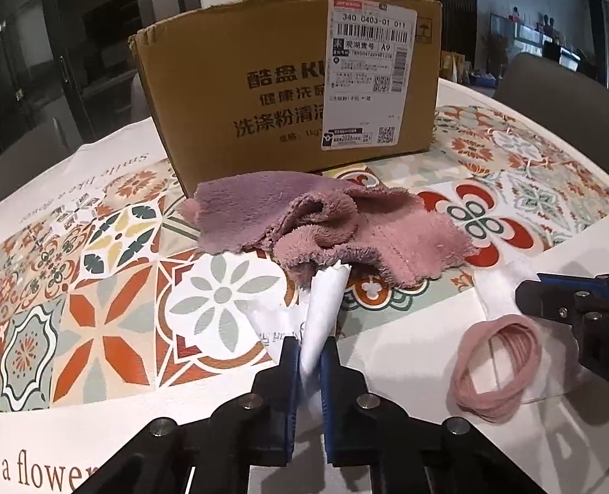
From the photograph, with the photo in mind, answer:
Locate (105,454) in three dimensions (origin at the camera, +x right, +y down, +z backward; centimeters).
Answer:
(-10.1, 10.1, -9.2)

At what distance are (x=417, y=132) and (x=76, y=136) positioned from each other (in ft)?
5.614

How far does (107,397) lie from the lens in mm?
116

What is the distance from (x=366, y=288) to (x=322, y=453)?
0.088m

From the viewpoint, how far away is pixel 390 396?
4.35 inches

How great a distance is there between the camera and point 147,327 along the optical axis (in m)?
0.148

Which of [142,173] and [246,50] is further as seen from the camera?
[142,173]

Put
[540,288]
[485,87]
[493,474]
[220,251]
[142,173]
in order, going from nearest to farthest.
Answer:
[493,474] → [540,288] → [220,251] → [142,173] → [485,87]

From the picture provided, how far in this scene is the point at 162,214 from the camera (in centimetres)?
22.8

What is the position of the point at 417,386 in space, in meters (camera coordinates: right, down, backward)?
(0.050, 0.061, -0.112)

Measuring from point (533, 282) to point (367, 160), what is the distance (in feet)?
0.571

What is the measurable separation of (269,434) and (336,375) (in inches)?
1.31

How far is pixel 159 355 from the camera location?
0.442 feet

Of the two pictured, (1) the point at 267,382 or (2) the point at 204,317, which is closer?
(1) the point at 267,382

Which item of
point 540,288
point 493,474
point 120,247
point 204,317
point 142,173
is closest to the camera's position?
point 493,474

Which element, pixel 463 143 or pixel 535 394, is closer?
pixel 535 394

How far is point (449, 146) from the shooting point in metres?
0.272

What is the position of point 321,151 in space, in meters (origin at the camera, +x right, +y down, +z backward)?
(0.014, -0.077, -0.228)

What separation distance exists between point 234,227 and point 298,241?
0.056 metres

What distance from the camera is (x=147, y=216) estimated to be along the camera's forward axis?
0.230 meters

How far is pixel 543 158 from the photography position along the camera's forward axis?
25.9 cm

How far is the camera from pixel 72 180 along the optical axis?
35.6 cm

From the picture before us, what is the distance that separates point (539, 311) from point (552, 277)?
3.2cm
